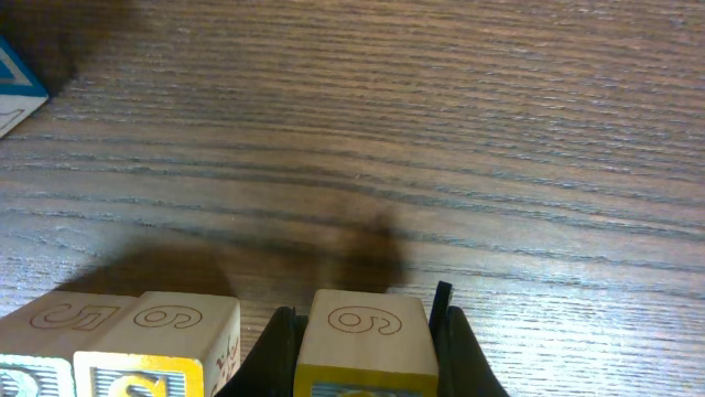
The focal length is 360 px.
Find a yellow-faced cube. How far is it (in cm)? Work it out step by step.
Pixel: (368, 353)
Edges: (302, 343), (432, 343)
Size in pixels = 432 - 302 = 130 px
Real size ≈ 2.5 cm
Distance from the camera = focal length * real size / size in pixels = 360 * 2.5 / 130 = 6.9 cm
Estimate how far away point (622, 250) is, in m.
0.111
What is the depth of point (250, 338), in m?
0.116
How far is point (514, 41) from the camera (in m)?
0.098
